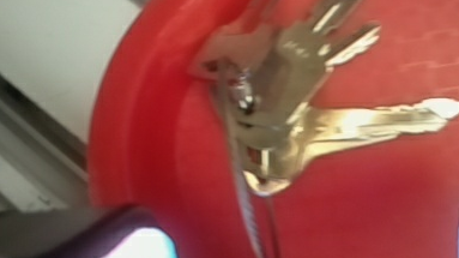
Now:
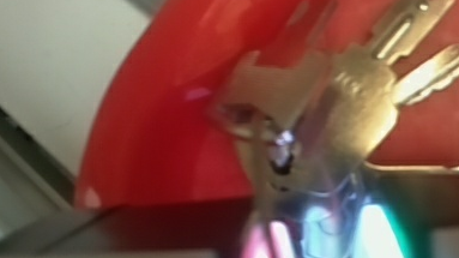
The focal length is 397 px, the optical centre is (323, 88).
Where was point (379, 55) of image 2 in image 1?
[316, 28]
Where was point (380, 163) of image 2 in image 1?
[319, 106]
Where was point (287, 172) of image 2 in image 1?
[248, 112]
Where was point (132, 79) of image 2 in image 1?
[133, 45]
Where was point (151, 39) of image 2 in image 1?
[147, 15]
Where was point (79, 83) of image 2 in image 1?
[78, 57]
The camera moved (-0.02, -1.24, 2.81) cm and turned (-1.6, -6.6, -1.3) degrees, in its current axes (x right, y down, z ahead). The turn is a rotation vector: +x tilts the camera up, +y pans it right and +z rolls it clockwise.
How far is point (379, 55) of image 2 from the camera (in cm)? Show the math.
Same point in image 1: (316, 28)
Lens distortion: small
Corrected for the turn = (316, 28) rotated by (1.6, 6.6, 1.3) degrees = (363, 17)
Shift in y = 17 − 55 = -38 px
Pixels from centre = 17 − 88 = -71 px
Depth = (focal length × move down − pixels from centre × move ahead) / shift = (397 × (-1.24) − (-71) × 2.81) / (-38) = (-492.28 − (-199.51)) / (-38) = -292.77 / (-38) = 7.7 cm
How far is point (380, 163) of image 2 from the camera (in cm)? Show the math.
Same point in image 1: (319, 106)
Lens distortion: small
Corrected for the turn = (319, 106) rotated by (1.6, 6.6, 1.3) degrees = (365, 95)
Shift in y = 95 − 163 = -68 px
Pixels from centre = 95 − 88 = 7 px
Depth = (focal length × move down − pixels from centre × move ahead) / shift = (397 × (-1.24) − 7 × 2.81) / (-68) = (-492.28 − 19.67) / (-68) = -511.95 / (-68) = 7.5 cm
